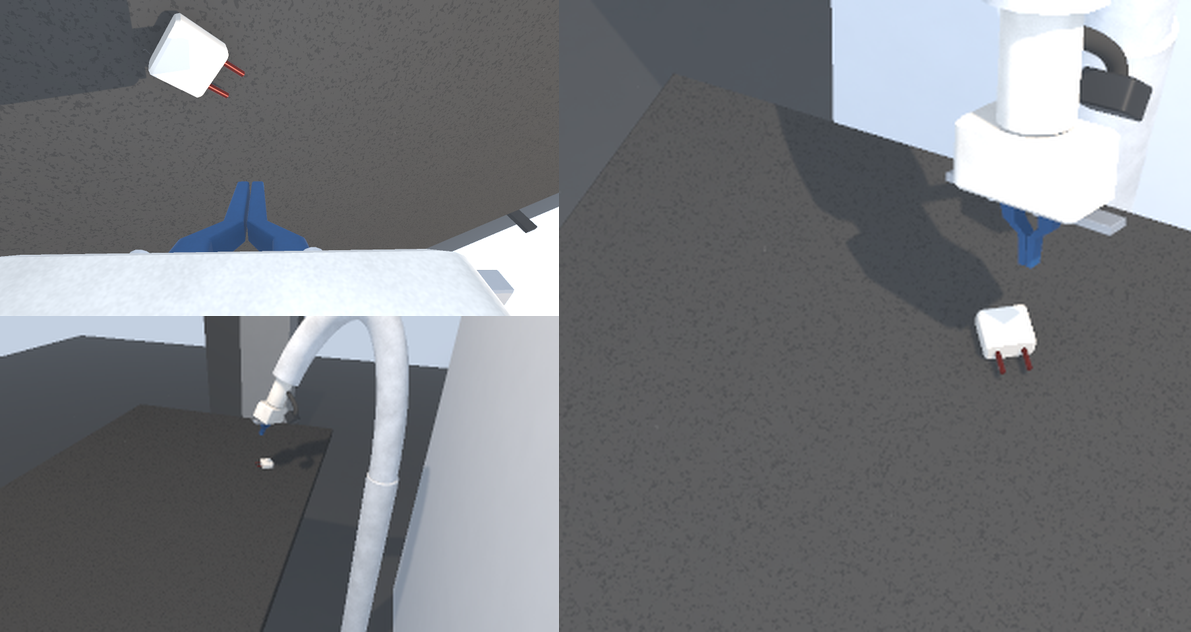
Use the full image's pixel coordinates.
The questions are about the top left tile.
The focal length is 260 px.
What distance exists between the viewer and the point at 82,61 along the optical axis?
151 millimetres

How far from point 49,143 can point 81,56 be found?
0.237 feet

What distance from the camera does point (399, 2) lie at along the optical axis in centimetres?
18.3

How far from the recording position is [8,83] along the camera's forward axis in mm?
148

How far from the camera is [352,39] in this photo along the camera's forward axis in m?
0.19

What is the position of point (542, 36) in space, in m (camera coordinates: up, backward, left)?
(0.114, -0.246, -0.245)

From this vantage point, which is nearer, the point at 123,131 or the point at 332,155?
the point at 123,131

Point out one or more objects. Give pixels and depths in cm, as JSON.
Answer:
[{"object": "plug", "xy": [190, 58], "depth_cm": 14.9}]

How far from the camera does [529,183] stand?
53.2cm

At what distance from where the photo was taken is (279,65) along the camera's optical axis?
0.19 meters

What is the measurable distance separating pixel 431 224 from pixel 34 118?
2.013 feet

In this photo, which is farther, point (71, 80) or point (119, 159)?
point (119, 159)

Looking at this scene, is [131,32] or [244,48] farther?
[244,48]

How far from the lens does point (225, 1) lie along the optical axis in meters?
0.15

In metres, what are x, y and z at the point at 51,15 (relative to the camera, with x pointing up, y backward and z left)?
(0.072, -0.133, 0.115)

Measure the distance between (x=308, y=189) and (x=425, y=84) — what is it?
0.16 meters

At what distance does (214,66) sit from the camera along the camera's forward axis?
6.17 inches
